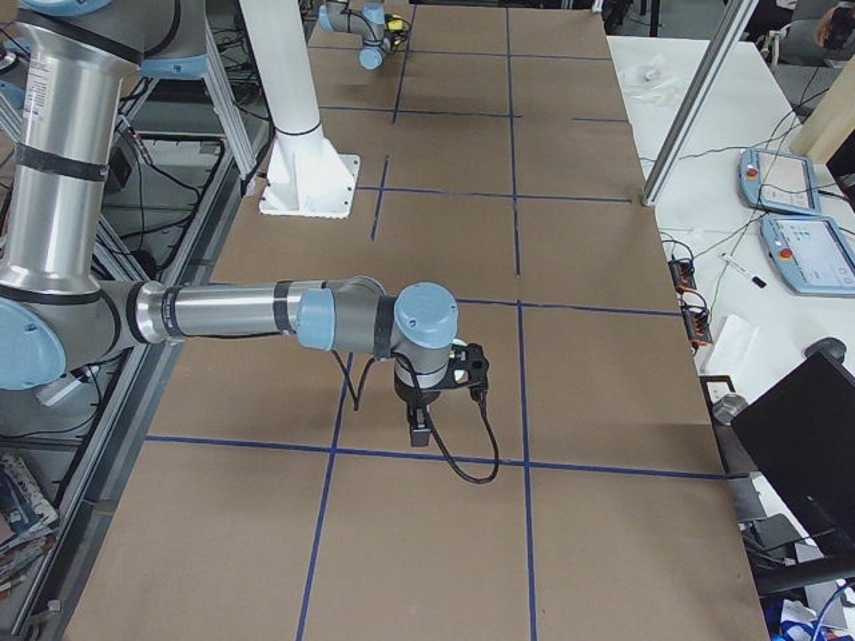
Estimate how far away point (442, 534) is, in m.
0.93
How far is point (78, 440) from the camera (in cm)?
178.4
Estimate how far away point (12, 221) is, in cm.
56.3
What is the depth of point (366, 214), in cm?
142.2
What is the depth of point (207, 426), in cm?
105.5
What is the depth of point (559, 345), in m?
1.17
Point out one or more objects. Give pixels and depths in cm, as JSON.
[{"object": "stack of books", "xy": [28, 518], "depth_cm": 152.5}, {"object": "aluminium frame post", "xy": [734, 24], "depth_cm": 101.6}, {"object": "black monitor", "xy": [803, 430], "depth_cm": 82.1}, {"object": "clear plastic bag", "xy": [652, 83], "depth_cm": 195.2}]
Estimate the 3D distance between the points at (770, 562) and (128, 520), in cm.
126.2
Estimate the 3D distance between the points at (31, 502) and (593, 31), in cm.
268.2
